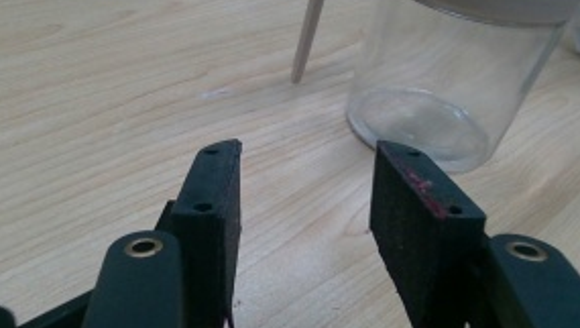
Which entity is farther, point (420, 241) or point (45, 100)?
point (45, 100)

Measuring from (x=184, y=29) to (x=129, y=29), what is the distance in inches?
1.38

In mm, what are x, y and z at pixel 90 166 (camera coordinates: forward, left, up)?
(183, 85, -1)

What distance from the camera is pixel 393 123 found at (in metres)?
0.204

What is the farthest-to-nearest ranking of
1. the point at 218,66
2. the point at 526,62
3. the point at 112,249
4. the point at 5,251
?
the point at 218,66 > the point at 526,62 > the point at 5,251 > the point at 112,249

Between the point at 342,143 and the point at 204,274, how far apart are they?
0.153 meters

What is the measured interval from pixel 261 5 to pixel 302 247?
22.6 centimetres

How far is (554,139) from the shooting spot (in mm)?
250

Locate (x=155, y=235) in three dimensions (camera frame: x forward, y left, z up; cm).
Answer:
(7.2, 2.2, -1.2)

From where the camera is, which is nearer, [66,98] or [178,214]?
[178,214]

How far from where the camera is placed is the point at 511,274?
6.5 cm

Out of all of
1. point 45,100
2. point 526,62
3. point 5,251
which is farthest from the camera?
point 45,100

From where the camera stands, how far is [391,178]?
94mm

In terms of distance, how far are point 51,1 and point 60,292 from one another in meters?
0.233

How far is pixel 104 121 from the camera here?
206 millimetres

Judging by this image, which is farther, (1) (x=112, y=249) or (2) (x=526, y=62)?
(2) (x=526, y=62)

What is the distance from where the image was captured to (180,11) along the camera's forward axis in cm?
30.6

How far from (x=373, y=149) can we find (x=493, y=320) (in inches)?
6.08

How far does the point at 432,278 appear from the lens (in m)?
0.077

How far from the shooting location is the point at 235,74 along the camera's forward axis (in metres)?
0.253

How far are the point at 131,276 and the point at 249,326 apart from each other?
0.287 feet

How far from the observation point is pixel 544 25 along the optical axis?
6.50 inches

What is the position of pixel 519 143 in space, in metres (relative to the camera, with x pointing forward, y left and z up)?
(0.242, -0.122, 0.011)
